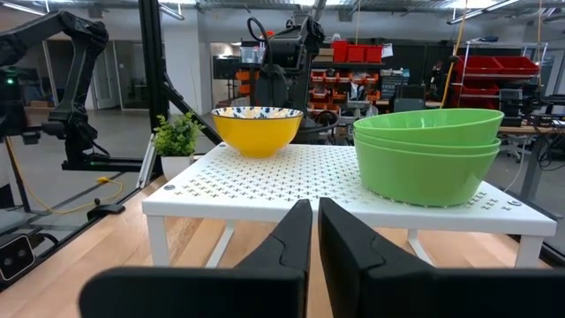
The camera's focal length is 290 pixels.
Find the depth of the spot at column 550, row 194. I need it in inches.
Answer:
About 119.2 in
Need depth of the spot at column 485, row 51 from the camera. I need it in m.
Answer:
About 4.458 m
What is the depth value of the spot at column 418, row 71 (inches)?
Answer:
About 182.1 in
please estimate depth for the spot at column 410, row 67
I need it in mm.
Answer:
About 4611 mm
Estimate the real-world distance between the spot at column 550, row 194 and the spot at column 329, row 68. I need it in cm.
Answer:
About 277.7 cm
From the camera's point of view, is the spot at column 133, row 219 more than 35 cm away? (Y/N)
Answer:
Y
